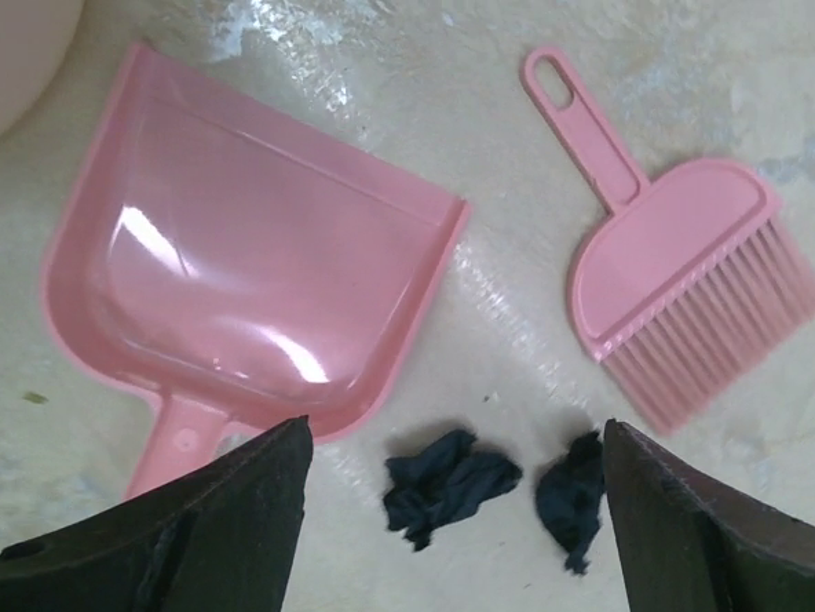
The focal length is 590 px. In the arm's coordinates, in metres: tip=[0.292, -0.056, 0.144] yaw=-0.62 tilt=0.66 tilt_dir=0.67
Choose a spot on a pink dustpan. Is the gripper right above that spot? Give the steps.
Pink dustpan: at (249, 248)
Going straight down, the gripper lands at: (409, 330)
Offset right in the image ≈ -0.068 m
Offset up in the image ≈ 0.038 m
Image right, in the arm's axes = (cos(yaw), sin(yaw)) = (cos(-0.62), sin(-0.62)) = (0.814, -0.581)
Image up, in the arm's axes = (-sin(yaw), cos(yaw)) = (0.581, 0.814)
Move = offset right * image right + offset up * image up = -0.068 * (0.814, -0.581) + 0.038 * (0.581, 0.814) = (-0.033, 0.070) m
Goal = tip + move = (0.292, -0.056) + (-0.033, 0.070) = (0.259, 0.014) m
Distance to move = sqrt((-0.033)^2 + 0.070^2) = 0.077 m
Lined up (within 0.02 m)? 0.077 >= 0.02, so no
